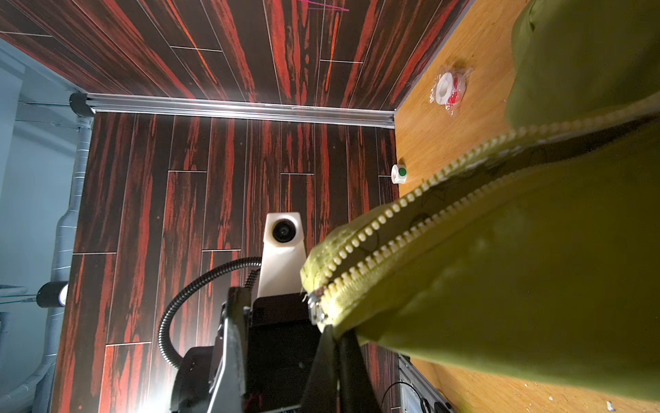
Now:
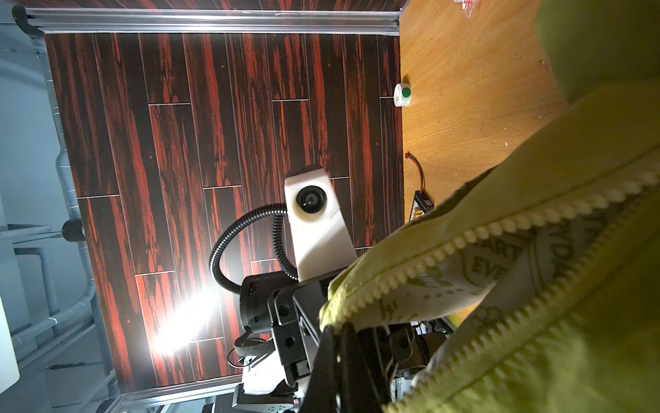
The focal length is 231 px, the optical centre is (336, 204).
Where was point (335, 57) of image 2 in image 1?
[339, 141]
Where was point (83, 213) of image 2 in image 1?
[73, 270]
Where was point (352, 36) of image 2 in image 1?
[355, 127]
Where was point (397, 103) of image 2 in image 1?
[394, 181]
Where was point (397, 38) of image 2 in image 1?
[393, 130]
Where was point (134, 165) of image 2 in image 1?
[140, 224]
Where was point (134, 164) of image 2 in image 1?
[140, 223]
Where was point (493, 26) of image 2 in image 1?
[472, 122]
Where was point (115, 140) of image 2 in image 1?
[128, 200]
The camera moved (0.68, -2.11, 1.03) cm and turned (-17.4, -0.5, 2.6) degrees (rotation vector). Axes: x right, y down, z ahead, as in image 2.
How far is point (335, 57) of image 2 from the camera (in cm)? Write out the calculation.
Match in image 1: (339, 141)
Lens distortion: small, but non-square pixels can throw off triangulation
Depth by eye ≈ 70.4 cm
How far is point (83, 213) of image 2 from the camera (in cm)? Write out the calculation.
Match in image 1: (73, 270)
Lens distortion: small
Without the rotation = (73, 270) rotated by (17.4, 0.5, -2.6) degrees = (91, 209)
Shift in x = 91 − 83 = 8 px, too small to triangulate
Depth by eye ≈ 65.7 cm
